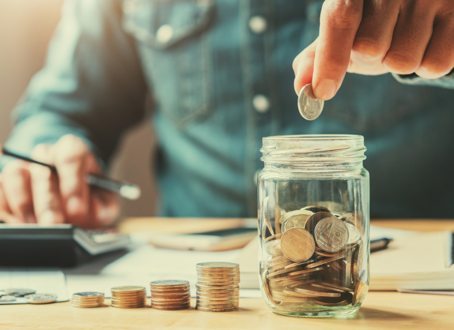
### Distance of the glass jar at pixel (313,224) relative to the pile of coins in jar at pixel (313,259)? Measure in cm. Leave out the unit.
2.2

### What's the range from the camera to the glass jar at pixel (313,224)? Measure in cm. Leave out the unit.
42.2

### What's the spatial distance between the jar mouth rim at pixel (317,137) and the surface at (278,192)? Measure in cm. Leave out the unit.
4.6

### How far does the camera sit from the pile of coins in jar at pixel (313,259)? Measure in cm. Leave out the unit.
42.0

### Estimate depth: the jar mouth rim at pixel (317,137). Measure in cm. Leave out the unit.
46.2

### Estimate the distance from the camera to the surface at (386,278). Measure in cm. Leave out the unit.
49.9

### Distance of the surface at (442,270) from camera < 35 cm? Write 1 for yes and 0 for no.
0

### Depth reading at the surface at (332,30)? Measure in cm. Leave out the unit.
42.9

